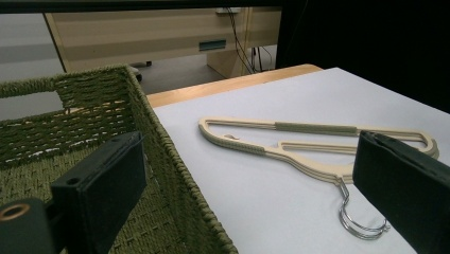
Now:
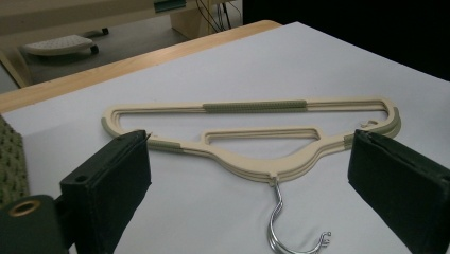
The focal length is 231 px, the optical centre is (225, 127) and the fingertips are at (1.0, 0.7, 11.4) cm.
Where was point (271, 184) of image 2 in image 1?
[337, 184]
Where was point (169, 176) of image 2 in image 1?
[256, 170]
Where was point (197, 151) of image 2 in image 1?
[277, 155]
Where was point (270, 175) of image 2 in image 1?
[336, 176]
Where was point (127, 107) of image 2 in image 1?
[216, 119]
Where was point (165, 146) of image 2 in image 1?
[251, 148]
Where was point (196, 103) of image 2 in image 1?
[269, 121]
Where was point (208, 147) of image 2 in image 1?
[285, 152]
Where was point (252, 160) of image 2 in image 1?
[320, 165]
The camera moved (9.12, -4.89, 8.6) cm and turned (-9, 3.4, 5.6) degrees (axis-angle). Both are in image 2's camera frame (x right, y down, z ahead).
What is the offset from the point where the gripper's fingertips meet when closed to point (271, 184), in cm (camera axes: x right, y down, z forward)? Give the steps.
In image 1: (337, 184)
Lens distortion: small
Corrected for the turn = (337, 184) rotated by (9, -3.4, -5.6) degrees = (321, 136)
Disparity in x = 321 - 271 = 50 px
Pixels from centre = 321 - 225 = 96 px
Depth = (focal length * move right - pixels from centre * move ahead) / disparity = (231 * 9.12 - 96 * 8.6) / 50 = (2106.72 - 825.6) / 50 = 1281.12 / 50 = 25.6 cm
Right of the camera = (x - centre x) * depth / focal length = (271 - 225) * 25.6 / 231 = 5.1 cm
Down from the camera = (y - centre y) * depth / focal length = (184 - 127) * 25.6 / 231 = 6.3 cm
From the fingertips = (right, down, depth) - fingertips = (5.1, 6.3, 25.6) - (1.0, 0.7, 11.4) = (4.1, 5.6, 14.2) cm
Between the fingers? no
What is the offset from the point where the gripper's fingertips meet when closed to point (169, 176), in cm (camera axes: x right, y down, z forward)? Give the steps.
In image 1: (256, 170)
Lens distortion: small
Corrected for the turn = (256, 170) rotated by (9, -3.4, -5.6) degrees = (244, 131)
Disparity in x = 244 - 169 = 75 px
Pixels from centre = 244 - 225 = 19 px
Depth = (focal length * move right - pixels from centre * move ahead) / disparity = (231 * 9.12 - 19 * 8.6) / 75 = (2106.72 - 163.4) / 75 = 1943.32 / 75 = 25.9 cm
Right of the camera = (x - centre x) * depth / focal length = (169 - 225) * 25.9 / 231 = -6.3 cm
Down from the camera = (y - centre y) * depth / focal length = (176 - 127) * 25.9 / 231 = 5.5 cm
From the fingertips = (right, down, depth) - fingertips = (-6.3, 5.5, 25.9) - (1.0, 0.7, 11.4) = (-7.3, 4.8, 14.5) cm
Between the fingers? no
